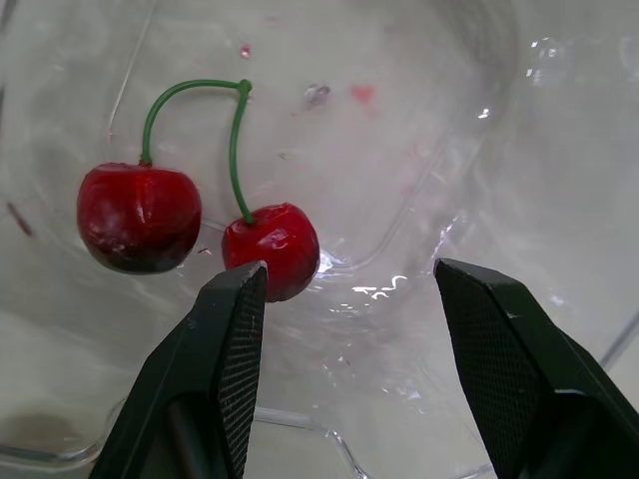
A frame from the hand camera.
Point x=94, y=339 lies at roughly 0.12 meters from the camera.
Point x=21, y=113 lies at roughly 0.10 meters from the camera.
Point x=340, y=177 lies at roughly 0.13 meters from the camera.
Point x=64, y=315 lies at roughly 0.12 meters from the camera.
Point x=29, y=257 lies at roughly 0.11 meters from the camera.
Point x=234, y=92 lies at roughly 0.11 meters from the camera.
